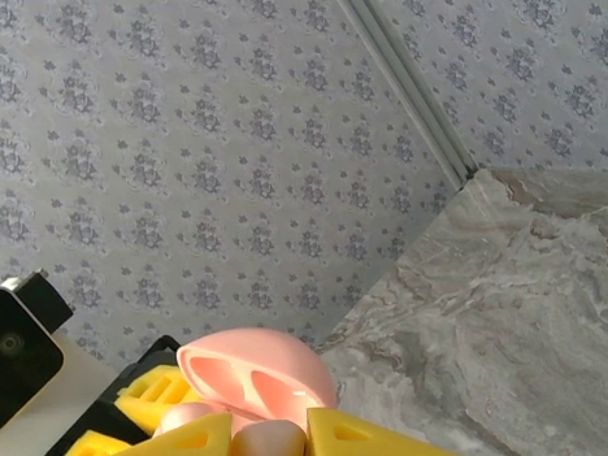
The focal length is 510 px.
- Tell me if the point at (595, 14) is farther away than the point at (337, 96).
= no
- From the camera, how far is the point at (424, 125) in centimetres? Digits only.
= 89
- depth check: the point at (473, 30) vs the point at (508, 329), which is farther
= point at (473, 30)
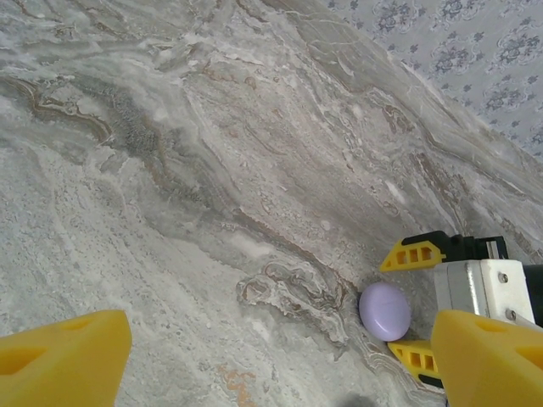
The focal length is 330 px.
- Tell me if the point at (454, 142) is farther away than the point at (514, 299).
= yes
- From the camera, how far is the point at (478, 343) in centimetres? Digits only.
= 7
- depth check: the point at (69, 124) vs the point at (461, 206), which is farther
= point at (461, 206)
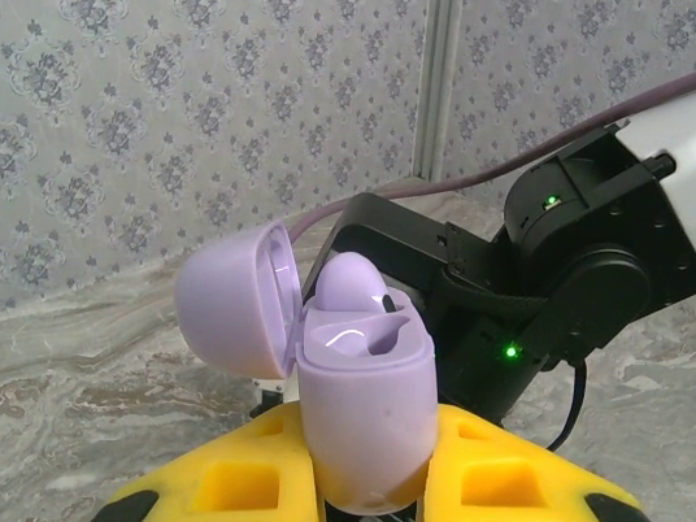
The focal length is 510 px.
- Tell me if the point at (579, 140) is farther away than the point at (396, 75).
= no
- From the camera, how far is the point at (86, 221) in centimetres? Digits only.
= 59
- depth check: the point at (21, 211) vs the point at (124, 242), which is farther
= point at (124, 242)
